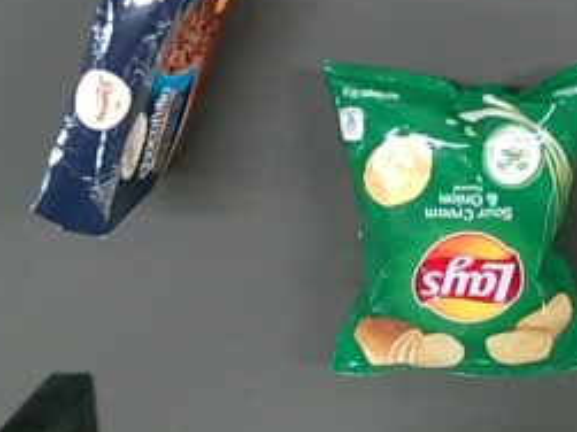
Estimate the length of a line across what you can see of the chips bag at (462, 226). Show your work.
Actual size ≈ 17.6 cm
Edge pixels: (462, 86), (462, 373)
Size in pixels = 373 - 86 = 287 px
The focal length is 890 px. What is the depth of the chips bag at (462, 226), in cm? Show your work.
Depth = focal length · actual size / size in pixels = 890 · 17.6 / 287 = 54.6 cm
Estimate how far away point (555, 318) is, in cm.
54.0
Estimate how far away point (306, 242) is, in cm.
58.7
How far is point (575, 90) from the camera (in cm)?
53.0
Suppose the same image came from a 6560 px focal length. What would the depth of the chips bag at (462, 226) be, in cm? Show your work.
Depth = focal length · actual size / size in pixels = 6560 · 17.6 / 287 = 402.3 cm
